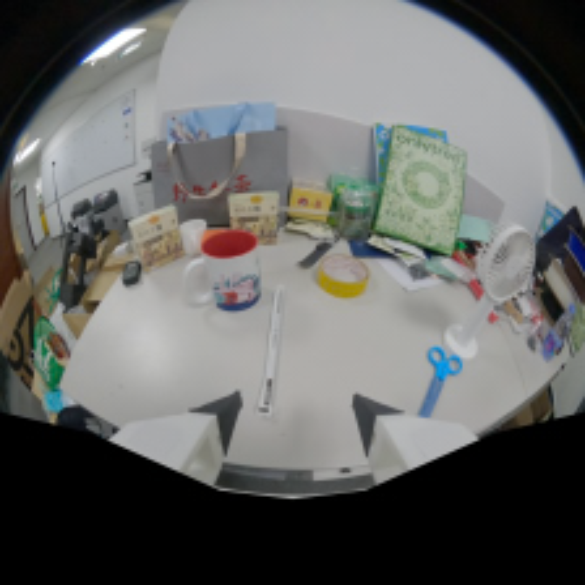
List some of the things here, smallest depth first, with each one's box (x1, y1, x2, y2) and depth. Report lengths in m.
1. white ruler: [256, 285, 285, 418], 0.214 m
2. blue scissors: [418, 347, 462, 418], 0.249 m
3. white mug: [183, 230, 261, 311], 0.283 m
4. beige small box: [128, 206, 183, 272], 0.368 m
5. yellow tape roll: [319, 253, 368, 298], 0.397 m
6. white mug: [180, 219, 206, 256], 0.401 m
7. gray paper bag: [151, 128, 290, 227], 0.401 m
8. beige small box: [227, 191, 279, 245], 0.421 m
9. green book: [373, 125, 467, 256], 0.426 m
10. green plastic container: [337, 188, 376, 240], 0.451 m
11. yellow box: [287, 183, 332, 222], 0.481 m

